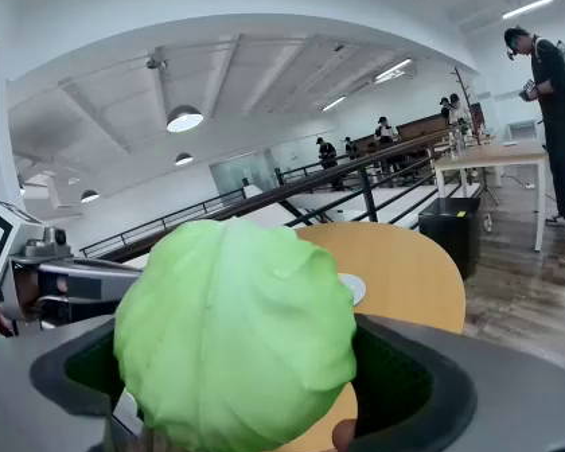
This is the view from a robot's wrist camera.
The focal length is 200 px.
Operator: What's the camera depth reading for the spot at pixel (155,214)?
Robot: ~18.6ft
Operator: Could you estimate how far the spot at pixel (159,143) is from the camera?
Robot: ~17.6ft
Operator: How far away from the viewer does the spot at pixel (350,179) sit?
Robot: ~19.2ft
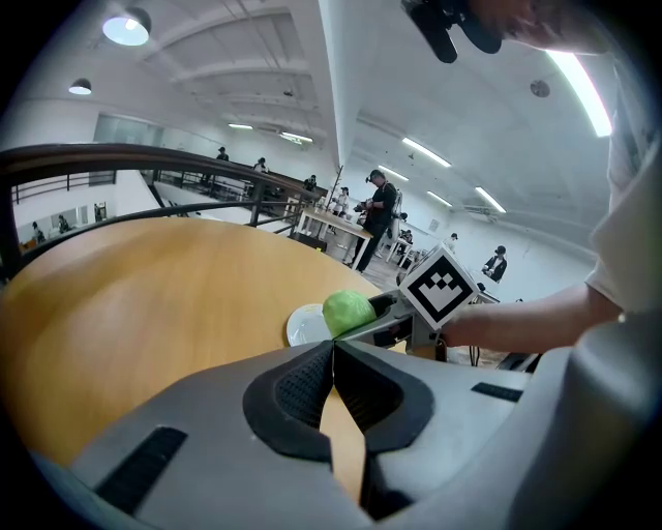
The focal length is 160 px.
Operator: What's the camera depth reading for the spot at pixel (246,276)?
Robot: ~1.1ft
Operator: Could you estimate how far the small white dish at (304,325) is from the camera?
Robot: ~0.8ft
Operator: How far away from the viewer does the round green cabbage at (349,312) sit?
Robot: ~0.7ft
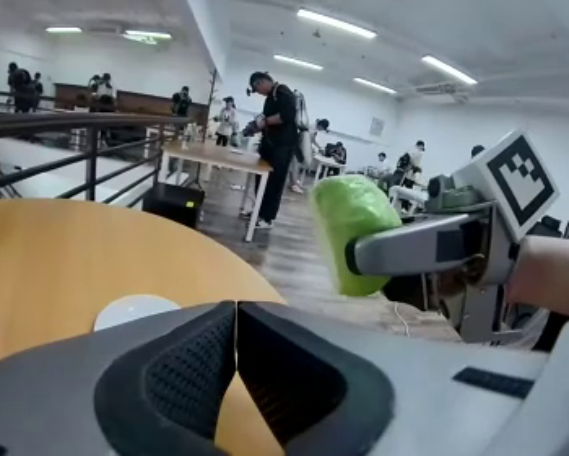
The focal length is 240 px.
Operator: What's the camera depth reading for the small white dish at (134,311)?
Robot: ~1.2ft
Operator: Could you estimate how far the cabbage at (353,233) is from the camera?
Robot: ~0.5ft
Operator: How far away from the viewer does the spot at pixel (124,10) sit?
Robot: ~12.1ft
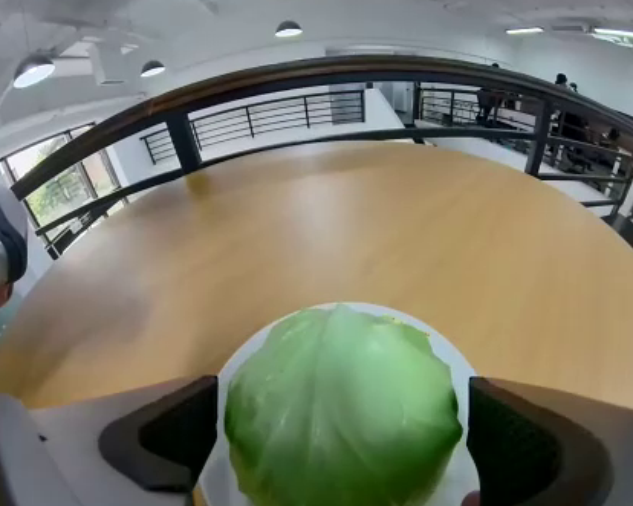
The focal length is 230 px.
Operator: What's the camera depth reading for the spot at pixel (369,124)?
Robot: ~19.0ft
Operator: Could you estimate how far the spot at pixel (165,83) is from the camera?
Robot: ~14.8ft
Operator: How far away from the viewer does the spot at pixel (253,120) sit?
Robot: ~18.1ft
